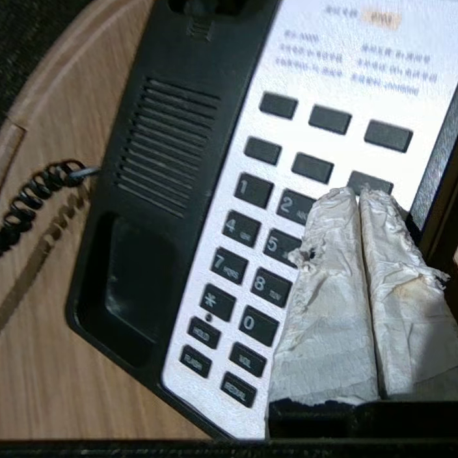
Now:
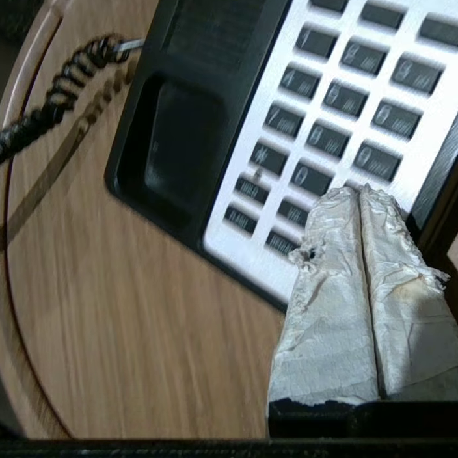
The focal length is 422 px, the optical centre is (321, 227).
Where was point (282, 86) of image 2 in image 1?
[227, 230]
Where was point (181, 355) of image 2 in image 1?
out of view
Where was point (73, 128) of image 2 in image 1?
[39, 242]
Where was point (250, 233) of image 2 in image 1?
[206, 374]
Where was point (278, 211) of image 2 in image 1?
[231, 354]
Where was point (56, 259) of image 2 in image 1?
[25, 380]
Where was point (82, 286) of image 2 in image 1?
[51, 409]
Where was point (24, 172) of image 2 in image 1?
out of view
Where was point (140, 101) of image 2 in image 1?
[96, 232]
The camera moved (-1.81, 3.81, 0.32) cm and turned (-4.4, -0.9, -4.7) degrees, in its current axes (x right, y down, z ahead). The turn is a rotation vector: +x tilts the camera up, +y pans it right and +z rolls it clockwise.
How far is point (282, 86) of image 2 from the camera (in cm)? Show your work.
Match in image 1: (227, 230)
Lens distortion: small
With the camera's turn undone = (227, 230) rotated by (4.4, 0.9, 4.7) degrees = (235, 190)
Parallax in y = 190 - 86 = 104 px
Pixels from centre = 190 - 227 = -37 px
Depth = (focal length * move down - pixels from centre * move ahead) / parallax = (422 * 3.81 - (-37) * 0.32) / 104 = (1607.82 - (-11.84)) / 104 = 1619.66 / 104 = 15.6 cm
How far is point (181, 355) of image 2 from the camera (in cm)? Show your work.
Match in image 1: out of view, so can't triangulate
Estimated depth ~ 20.9 cm
